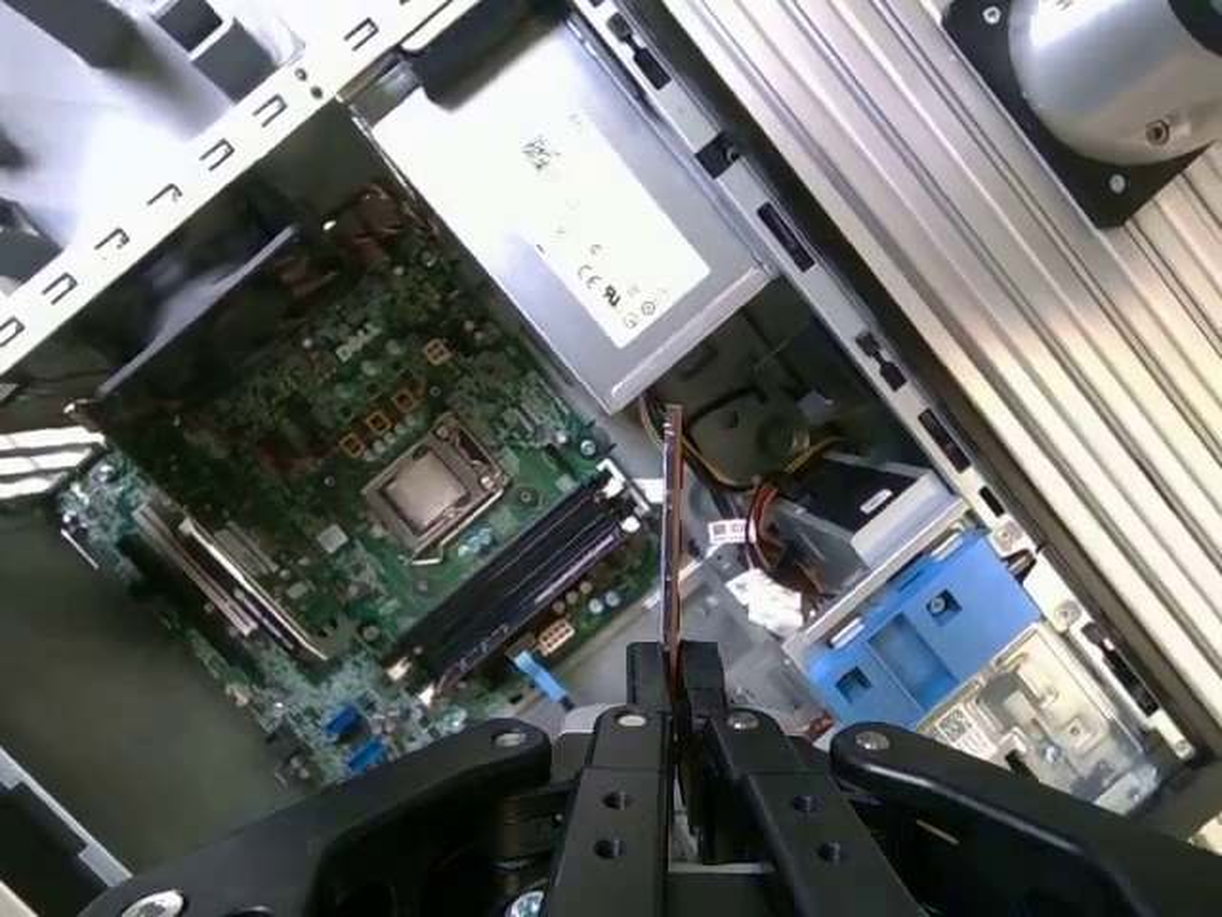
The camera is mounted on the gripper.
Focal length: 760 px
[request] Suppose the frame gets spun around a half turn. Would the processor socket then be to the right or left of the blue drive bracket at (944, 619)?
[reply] right
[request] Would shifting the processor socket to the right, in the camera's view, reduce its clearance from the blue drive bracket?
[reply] yes
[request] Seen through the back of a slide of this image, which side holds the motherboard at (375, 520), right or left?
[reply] right
